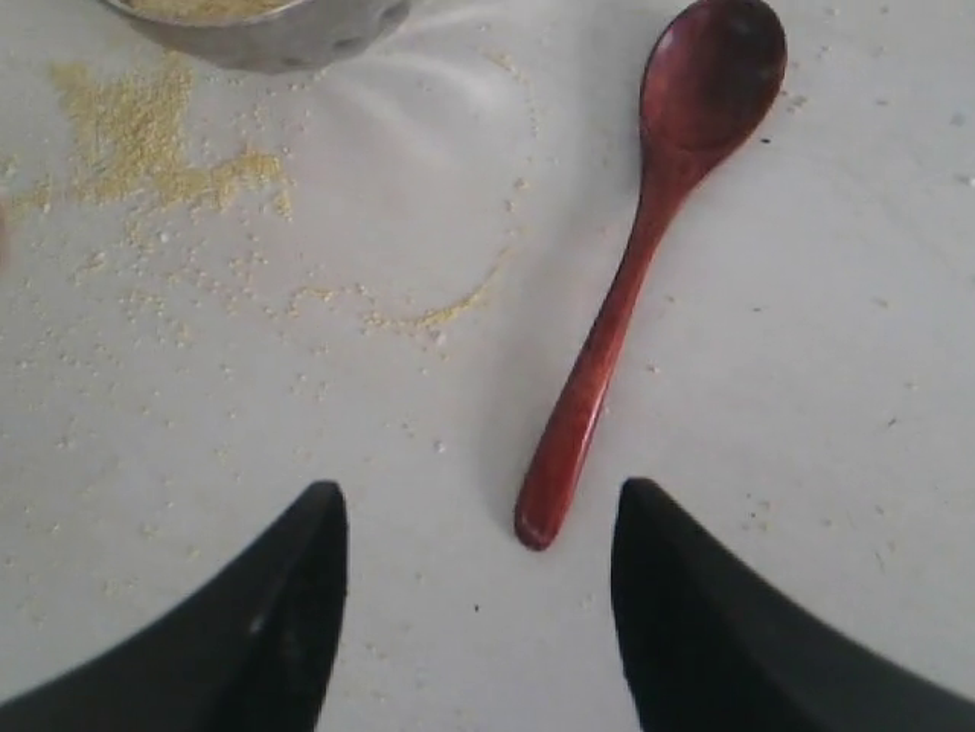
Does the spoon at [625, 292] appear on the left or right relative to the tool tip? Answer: right
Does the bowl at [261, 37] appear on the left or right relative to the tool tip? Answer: left
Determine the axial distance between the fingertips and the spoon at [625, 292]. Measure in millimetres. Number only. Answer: 125
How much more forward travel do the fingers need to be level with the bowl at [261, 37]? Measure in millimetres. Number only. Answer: 133
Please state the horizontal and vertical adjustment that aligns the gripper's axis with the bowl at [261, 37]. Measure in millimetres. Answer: left: 62; up: 76
